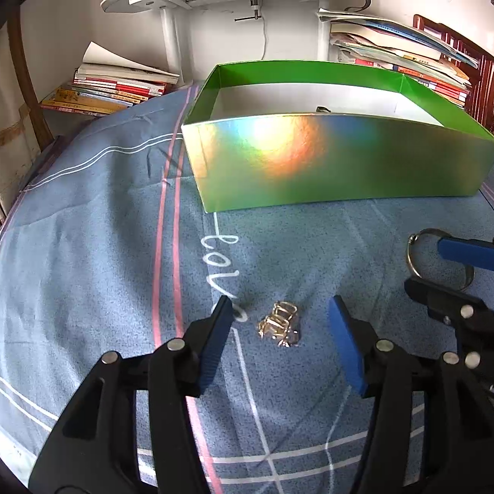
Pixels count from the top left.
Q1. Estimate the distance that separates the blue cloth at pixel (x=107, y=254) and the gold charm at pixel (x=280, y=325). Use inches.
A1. My estimate is 6 in.

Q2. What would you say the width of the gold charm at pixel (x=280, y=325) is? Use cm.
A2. Looks like 2 cm.

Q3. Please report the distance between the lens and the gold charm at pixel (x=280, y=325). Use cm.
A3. The depth is 12 cm.

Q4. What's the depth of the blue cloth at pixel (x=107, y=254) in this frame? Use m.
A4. The depth is 0.15 m.

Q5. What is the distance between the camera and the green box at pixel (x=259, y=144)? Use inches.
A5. The green box at pixel (x=259, y=144) sits about 5 in away.

